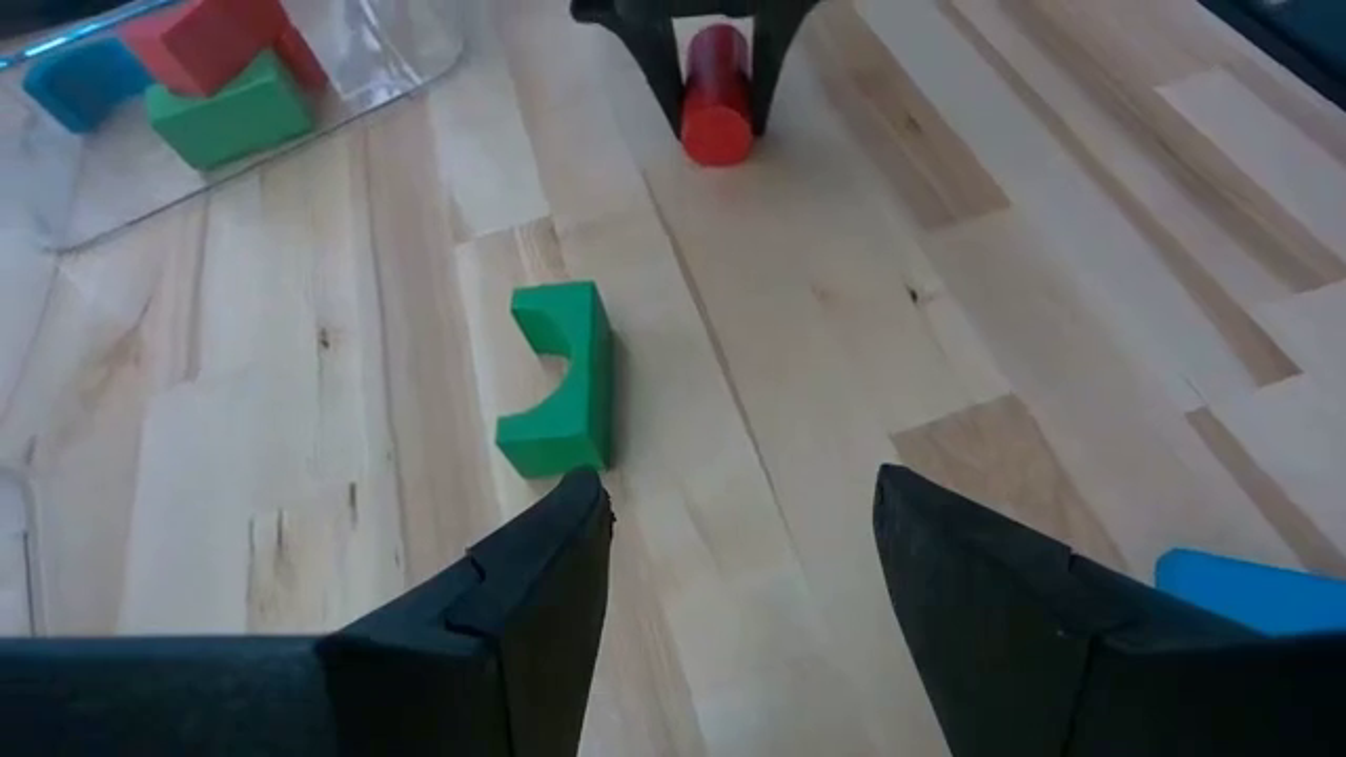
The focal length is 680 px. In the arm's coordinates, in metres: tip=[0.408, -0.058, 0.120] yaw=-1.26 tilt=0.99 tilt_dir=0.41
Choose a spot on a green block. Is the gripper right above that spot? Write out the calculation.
Green block: at (240, 123)
Spot straight below the gripper: (776, 669)
Gap right in the image ≈ -0.229 m
Gap up in the image ≈ 0.243 m
Image right, in the arm's axes = (cos(yaw), sin(yaw)) = (cos(-1.26), sin(-1.26)) = (0.306, -0.952)
Image up, in the arm's axes = (-sin(yaw), cos(yaw)) = (0.952, 0.306)
Move = gap right × image right + gap up × image up = -0.229 × (0.306, -0.952) + 0.243 × (0.952, 0.306) = (0.161, 0.292) m
New position = tip + move = (0.408, -0.058) + (0.161, 0.292) = (0.569, 0.234) m
Length of the move = √(0.161² + 0.292²) = 0.333 m
Lined up (within 0.02 m)? 0.333 ≥ 0.02, so no
